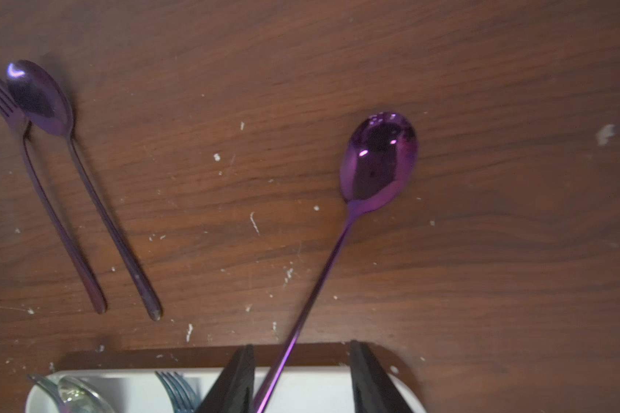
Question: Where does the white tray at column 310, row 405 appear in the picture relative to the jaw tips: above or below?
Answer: Below

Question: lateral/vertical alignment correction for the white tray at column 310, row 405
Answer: Right 1.5 centimeters, down 9.0 centimeters

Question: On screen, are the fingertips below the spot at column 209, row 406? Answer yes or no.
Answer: No

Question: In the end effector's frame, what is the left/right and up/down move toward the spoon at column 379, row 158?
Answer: Right 4.9 centimeters, up 5.6 centimeters

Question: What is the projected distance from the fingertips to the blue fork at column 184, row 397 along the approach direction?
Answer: About 4.2 centimeters

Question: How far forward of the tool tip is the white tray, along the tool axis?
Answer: About 3.4 centimeters

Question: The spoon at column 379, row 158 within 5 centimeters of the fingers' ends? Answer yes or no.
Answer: No

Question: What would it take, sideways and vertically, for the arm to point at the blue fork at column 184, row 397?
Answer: Left 7.5 centimeters, down 9.8 centimeters

